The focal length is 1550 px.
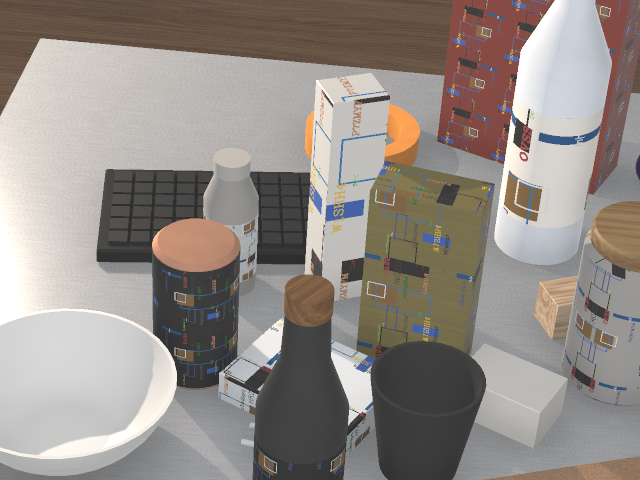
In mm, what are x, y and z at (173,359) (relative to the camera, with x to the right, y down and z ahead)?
(-112, 92, 1183)

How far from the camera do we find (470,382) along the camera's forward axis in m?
1.12

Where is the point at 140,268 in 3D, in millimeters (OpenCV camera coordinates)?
(-154, 24, 1327)

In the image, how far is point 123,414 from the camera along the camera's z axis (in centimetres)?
116.5

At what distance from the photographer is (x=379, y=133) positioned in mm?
1219

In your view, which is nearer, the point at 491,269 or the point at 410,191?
the point at 410,191

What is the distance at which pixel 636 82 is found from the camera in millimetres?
3355

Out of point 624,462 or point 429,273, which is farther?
point 429,273

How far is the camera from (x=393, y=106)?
1.53m

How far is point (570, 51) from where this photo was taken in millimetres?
1250

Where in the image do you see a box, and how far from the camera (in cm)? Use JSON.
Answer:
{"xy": [344, 177], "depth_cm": 123.1}

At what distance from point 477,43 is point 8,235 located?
0.47m

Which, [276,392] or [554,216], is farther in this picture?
[554,216]

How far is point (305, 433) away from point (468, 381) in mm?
200

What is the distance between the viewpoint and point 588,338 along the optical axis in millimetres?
1187

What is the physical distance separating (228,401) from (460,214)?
0.759ft

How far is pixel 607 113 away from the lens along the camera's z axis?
1.41 meters

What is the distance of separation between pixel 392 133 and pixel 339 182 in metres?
0.30
